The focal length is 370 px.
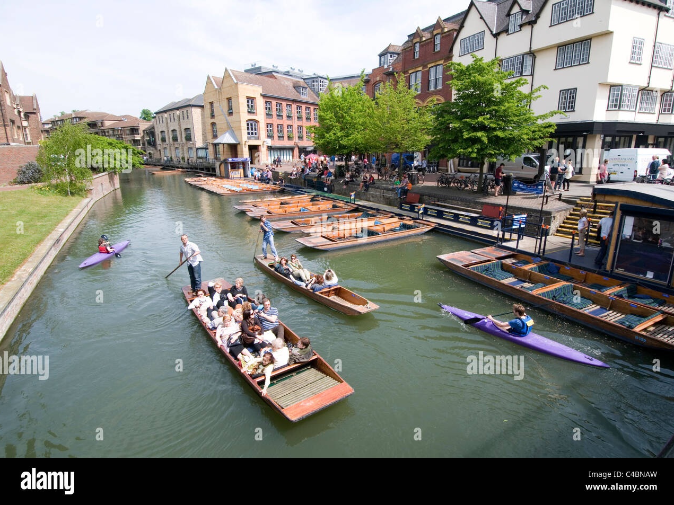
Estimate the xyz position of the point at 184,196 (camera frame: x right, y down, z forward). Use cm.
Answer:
(-1602, -591, 3889)

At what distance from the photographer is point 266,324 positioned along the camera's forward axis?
9775mm

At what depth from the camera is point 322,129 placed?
35.8m

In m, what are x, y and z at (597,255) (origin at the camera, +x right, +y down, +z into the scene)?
(10.05, 0.10, 14.17)

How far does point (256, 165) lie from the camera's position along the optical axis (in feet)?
184

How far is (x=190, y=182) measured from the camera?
47.7 metres

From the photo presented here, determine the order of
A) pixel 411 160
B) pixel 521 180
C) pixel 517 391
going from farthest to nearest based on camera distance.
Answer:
pixel 411 160 > pixel 521 180 > pixel 517 391

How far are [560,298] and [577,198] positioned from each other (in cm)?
1078

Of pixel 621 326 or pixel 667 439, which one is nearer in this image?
pixel 667 439

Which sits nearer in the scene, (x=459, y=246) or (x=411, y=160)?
(x=459, y=246)

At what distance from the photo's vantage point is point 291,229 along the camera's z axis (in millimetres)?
22435

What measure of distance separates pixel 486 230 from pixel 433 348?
483 inches

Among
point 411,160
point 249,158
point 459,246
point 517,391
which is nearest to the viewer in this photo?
point 517,391

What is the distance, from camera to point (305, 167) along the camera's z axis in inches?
1651

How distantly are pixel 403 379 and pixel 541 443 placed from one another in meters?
3.03

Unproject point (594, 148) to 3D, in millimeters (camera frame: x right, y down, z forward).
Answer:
(18074, -7294, 25805)

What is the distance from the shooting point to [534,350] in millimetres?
9913

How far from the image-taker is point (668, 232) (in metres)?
11.5

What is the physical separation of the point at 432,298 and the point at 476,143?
1328cm

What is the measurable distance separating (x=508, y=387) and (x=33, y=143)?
7625 centimetres

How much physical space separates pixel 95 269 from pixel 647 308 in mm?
20818

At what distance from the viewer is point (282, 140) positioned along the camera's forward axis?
6042cm

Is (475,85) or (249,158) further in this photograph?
(249,158)
